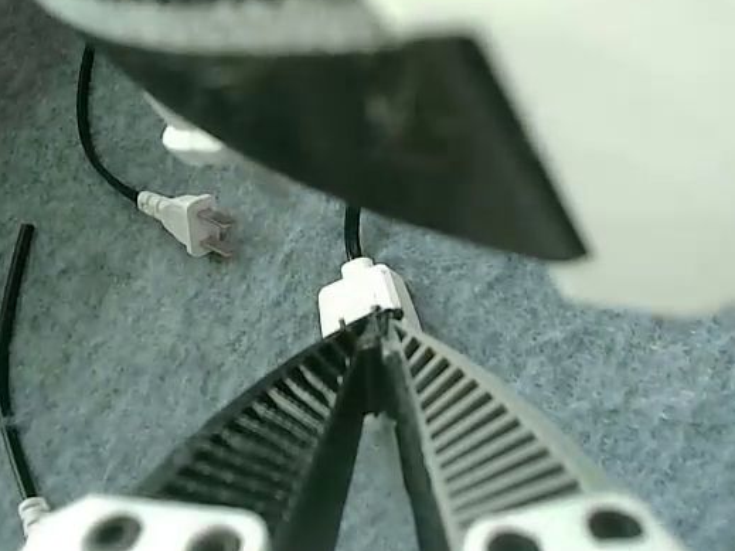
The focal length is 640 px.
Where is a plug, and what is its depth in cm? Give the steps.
Location: (193, 218)
Edges: (184, 245), (187, 195)
Size in the image = sqrt((187 - 184)^2 + (245 - 195)^2) = 50 px
Actual size ≈ 2.0 cm
Distance = focal length * actual size / size in the image = 640 * 2.0 / 50 = 25.6 cm
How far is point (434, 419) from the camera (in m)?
0.092
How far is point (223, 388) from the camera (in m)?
0.237
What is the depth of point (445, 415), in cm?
9.2
